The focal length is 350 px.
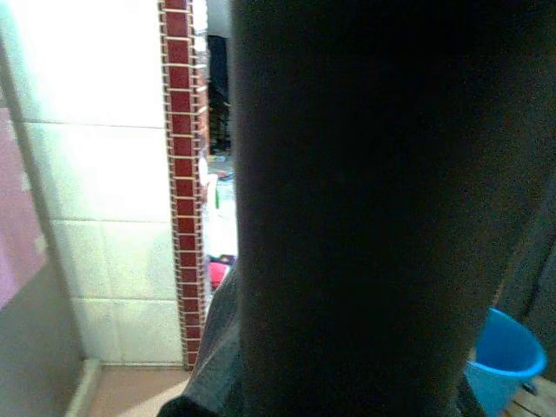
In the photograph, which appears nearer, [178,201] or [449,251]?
[449,251]

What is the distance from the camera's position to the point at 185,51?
74.6 cm

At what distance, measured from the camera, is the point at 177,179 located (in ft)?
2.796

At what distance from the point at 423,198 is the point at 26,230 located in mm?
865

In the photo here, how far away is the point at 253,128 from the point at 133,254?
0.971 meters

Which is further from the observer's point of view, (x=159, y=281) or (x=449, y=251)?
(x=159, y=281)

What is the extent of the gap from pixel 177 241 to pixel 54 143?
1.197 ft

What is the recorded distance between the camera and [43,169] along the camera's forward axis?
84.3cm

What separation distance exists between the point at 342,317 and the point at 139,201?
89.0 cm

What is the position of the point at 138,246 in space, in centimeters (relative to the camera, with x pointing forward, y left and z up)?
(93.1, 36.8, -11.5)

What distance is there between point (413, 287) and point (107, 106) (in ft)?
2.830

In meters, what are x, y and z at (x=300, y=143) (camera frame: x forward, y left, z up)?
(0.058, -0.004, 0.010)

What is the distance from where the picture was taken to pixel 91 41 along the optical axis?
0.735 m

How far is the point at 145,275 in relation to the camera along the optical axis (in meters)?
0.969

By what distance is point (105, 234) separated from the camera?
91.6cm

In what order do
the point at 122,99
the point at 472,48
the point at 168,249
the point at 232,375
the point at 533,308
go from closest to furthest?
the point at 472,48 → the point at 232,375 → the point at 122,99 → the point at 168,249 → the point at 533,308

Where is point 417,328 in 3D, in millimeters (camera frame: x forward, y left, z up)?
(66, -26, -24)

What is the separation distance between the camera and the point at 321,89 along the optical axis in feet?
0.181

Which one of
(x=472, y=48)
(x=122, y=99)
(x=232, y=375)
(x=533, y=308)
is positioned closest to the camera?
(x=472, y=48)

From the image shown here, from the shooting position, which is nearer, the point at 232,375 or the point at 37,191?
the point at 232,375

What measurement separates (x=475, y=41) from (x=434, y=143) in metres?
0.015

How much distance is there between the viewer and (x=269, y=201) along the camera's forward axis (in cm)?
6.3

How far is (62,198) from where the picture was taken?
2.864 feet
